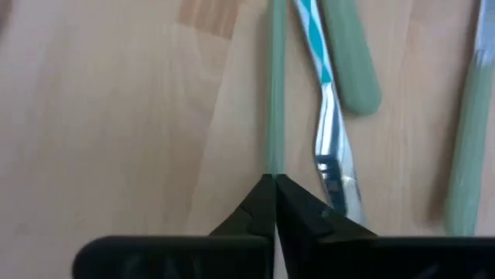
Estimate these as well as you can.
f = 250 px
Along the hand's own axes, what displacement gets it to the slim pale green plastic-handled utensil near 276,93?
Right: 3 millimeters, then up: 35 millimeters, then forward: 24 millimeters
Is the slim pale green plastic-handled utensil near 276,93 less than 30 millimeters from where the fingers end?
No
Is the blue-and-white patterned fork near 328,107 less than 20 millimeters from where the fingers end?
No
